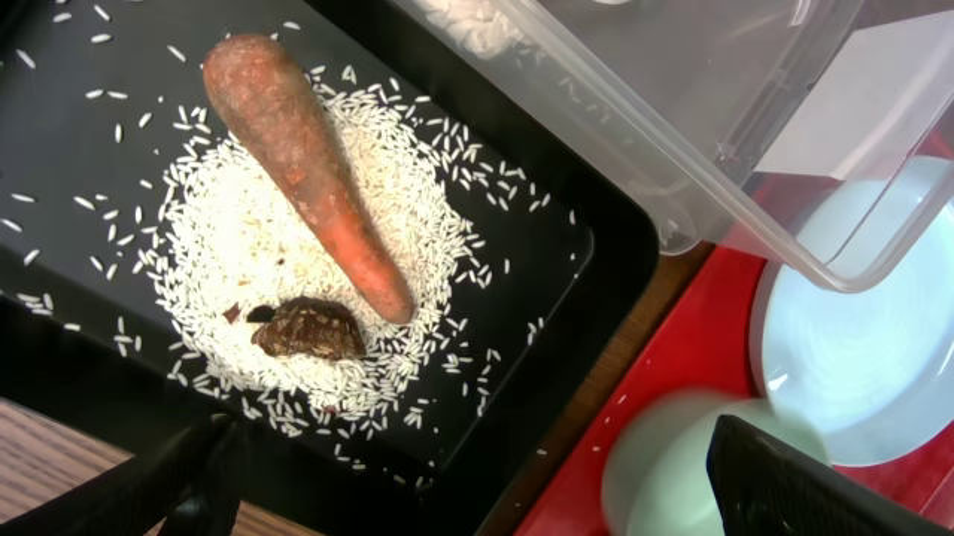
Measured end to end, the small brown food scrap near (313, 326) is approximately 0.04 m.
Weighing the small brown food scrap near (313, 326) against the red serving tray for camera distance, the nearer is the small brown food scrap.
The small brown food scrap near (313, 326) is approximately 0.02 m in width.
